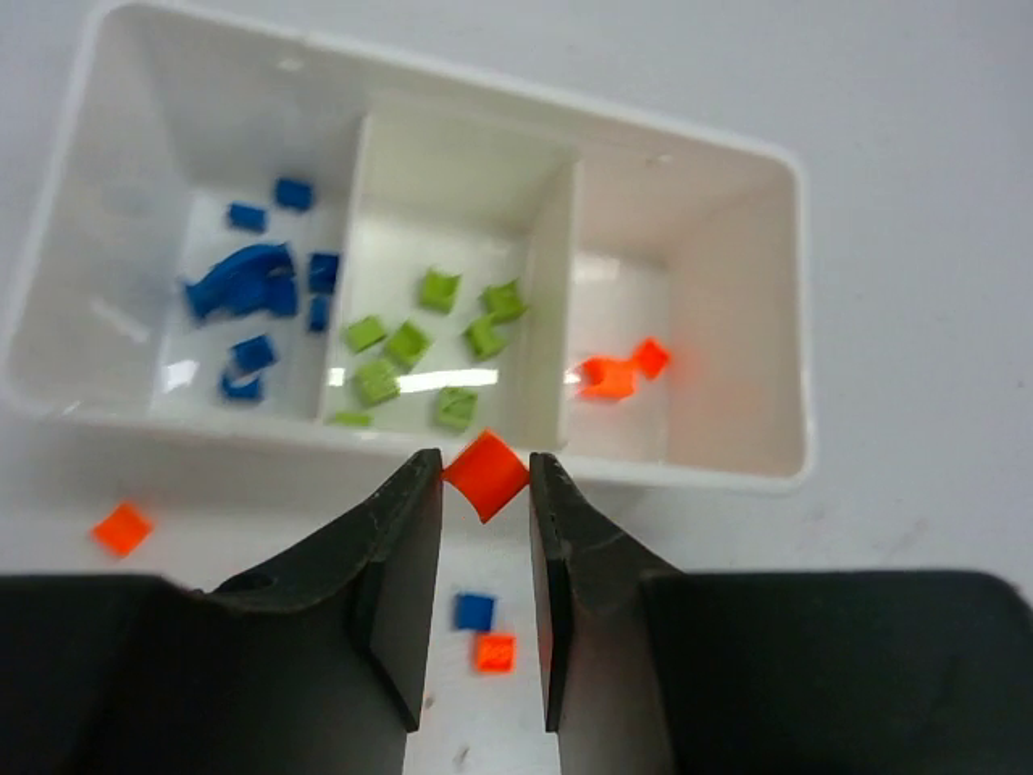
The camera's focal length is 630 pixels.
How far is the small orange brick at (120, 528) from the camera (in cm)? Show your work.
True size ≈ 1.6 cm
Opposite edges: (109, 516), (137, 545)
Apparent size = √((137 − 109)² + (545 − 516)²) = 40 px
Depth = focal length × true size ÷ apparent size = 630 × 1.6 ÷ 40 = 25.2 cm
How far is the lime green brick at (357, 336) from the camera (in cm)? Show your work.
True size ≈ 1.8 cm
Opposite edges: (345, 343), (381, 325)
Apparent size = √((381 − 345)² + (343 − 325)²) = 40 px
Depth = focal length × true size ÷ apparent size = 630 × 1.8 ÷ 40 = 28.4 cm
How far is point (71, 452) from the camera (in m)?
0.253
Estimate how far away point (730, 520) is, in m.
0.322
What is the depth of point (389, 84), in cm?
22.9
